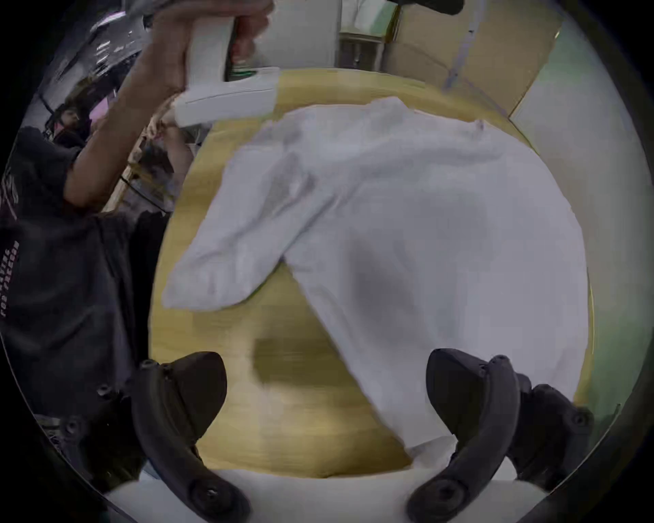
The point at x=404, y=243 is how far from the camera, in cm?
=> approx. 15 centimeters
The point at x=275, y=422 is how far from the camera, in cm?
=> approx. 10 centimeters
The point at x=309, y=99 is how far from the camera, in cm?
=> approx. 22 centimeters
The point at x=354, y=254 is how far from the camera, in cm?
=> approx. 15 centimeters
The point at x=414, y=301 is how far from the camera, in cm?
=> approx. 13 centimeters
The point at x=490, y=313 is how far from the camera, in cm?
=> approx. 13 centimeters
